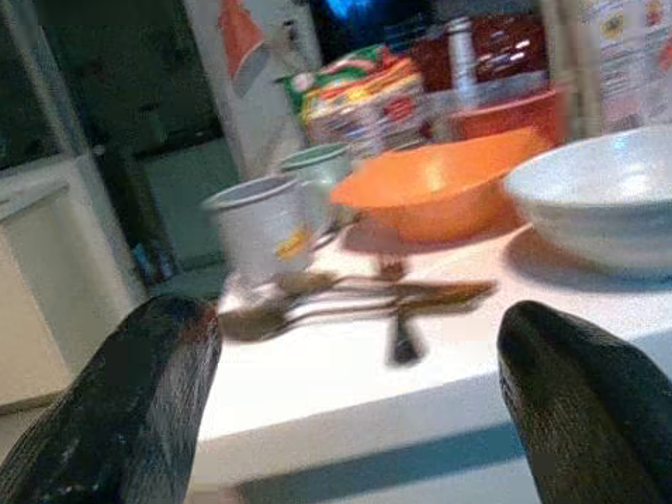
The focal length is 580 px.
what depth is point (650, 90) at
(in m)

The depth is 0.575m.

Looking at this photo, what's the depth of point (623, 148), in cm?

About 40.8cm.

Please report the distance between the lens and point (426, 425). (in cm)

I'd say 30.0cm.

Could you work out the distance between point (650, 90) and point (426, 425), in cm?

They're about 45.1cm apart.

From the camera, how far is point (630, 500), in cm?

About 6.4cm from the camera.

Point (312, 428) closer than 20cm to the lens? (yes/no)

no

